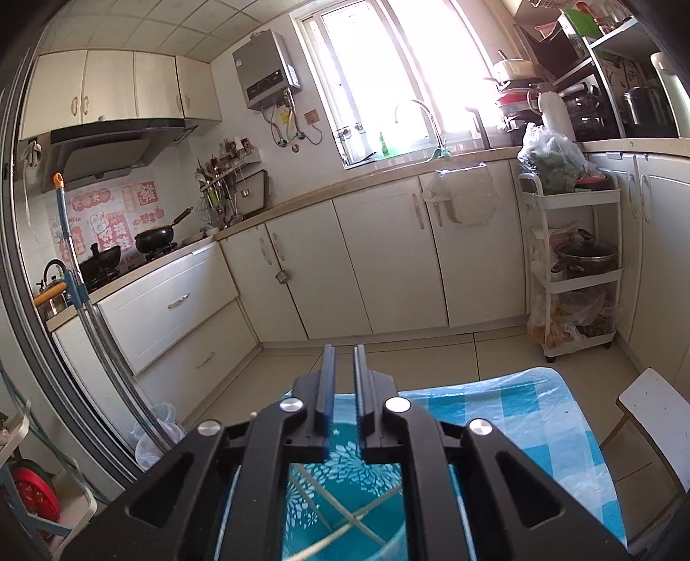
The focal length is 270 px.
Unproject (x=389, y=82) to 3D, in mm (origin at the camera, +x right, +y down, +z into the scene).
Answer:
(272, -1271, 1252)

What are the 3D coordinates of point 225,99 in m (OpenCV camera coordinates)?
(-0.907, -1.443, 1.482)

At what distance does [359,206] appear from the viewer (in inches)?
41.28

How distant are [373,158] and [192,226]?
4.606 ft

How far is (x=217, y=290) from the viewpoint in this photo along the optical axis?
1.307 meters

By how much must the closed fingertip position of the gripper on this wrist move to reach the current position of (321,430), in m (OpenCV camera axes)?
(-0.008, 0.006, -0.057)

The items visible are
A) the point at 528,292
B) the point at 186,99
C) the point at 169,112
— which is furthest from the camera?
the point at 186,99

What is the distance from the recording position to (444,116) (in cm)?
123.5

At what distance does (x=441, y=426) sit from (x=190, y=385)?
4.339 ft

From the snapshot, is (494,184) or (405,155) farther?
(405,155)

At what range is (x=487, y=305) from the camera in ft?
3.367

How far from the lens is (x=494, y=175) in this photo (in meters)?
0.811

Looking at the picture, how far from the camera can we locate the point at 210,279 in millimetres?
1260

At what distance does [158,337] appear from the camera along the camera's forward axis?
0.931 meters

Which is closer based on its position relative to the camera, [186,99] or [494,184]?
[494,184]

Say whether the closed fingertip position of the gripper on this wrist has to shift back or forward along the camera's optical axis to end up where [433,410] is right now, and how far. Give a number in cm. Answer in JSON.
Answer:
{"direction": "forward", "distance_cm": 21.4}

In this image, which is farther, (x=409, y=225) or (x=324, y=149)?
(x=324, y=149)

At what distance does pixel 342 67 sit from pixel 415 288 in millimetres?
1490

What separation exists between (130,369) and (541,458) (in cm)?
124.6

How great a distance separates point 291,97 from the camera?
130.8 centimetres

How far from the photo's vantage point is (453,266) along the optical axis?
101.1cm

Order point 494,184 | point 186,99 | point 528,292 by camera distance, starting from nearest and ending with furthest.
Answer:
point 494,184 < point 528,292 < point 186,99

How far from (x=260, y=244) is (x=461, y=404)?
1.175 m

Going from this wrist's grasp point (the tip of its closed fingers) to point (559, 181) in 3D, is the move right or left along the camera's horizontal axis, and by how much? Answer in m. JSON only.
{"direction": "right", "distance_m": 0.626}

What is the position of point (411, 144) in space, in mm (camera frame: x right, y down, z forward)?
(391, -853, 1368)

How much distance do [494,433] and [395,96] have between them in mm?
1740

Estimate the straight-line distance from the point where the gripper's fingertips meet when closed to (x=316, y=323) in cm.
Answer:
125.8
